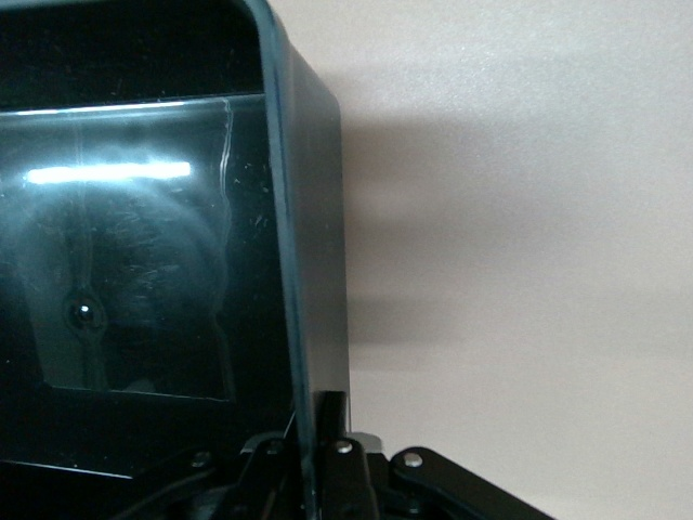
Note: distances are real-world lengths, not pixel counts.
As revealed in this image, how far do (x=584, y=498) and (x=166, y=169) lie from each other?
31.1 centimetres

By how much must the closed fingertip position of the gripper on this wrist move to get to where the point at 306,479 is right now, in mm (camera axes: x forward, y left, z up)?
(-48, 1, -1)

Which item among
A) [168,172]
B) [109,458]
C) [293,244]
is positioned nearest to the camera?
[293,244]

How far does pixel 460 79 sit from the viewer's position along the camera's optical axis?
0.191m

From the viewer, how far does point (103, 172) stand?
227 mm

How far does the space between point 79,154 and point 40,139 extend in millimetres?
24

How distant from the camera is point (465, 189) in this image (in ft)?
0.678

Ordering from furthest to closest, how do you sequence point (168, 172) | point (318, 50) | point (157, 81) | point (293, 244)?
point (168, 172) → point (318, 50) → point (157, 81) → point (293, 244)

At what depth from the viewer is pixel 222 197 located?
219mm

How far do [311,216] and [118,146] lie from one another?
0.158 metres

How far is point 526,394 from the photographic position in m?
0.238

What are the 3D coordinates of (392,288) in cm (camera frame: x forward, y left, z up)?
(23.0, -2.4, -1.5)

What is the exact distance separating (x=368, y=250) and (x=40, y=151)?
18.9 cm

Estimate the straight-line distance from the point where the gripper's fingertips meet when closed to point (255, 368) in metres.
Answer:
0.092

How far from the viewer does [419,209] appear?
214mm

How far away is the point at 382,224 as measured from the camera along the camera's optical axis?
22.0cm

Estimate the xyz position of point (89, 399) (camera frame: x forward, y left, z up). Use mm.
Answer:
(272, 170, -90)

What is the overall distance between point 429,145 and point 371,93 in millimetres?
37

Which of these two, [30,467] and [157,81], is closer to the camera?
[157,81]

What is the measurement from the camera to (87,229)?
239mm

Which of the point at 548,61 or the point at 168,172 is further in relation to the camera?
the point at 168,172

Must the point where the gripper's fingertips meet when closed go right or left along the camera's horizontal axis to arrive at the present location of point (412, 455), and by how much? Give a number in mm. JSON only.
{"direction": "right", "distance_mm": 27}

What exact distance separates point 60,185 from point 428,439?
262 mm

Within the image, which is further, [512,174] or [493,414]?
[493,414]

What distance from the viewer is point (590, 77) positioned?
0.183 m

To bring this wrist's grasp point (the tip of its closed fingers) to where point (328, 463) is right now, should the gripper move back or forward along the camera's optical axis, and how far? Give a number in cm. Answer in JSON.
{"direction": "back", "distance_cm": 5.4}

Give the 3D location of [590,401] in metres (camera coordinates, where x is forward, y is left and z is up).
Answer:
(0.233, -0.136, -0.078)
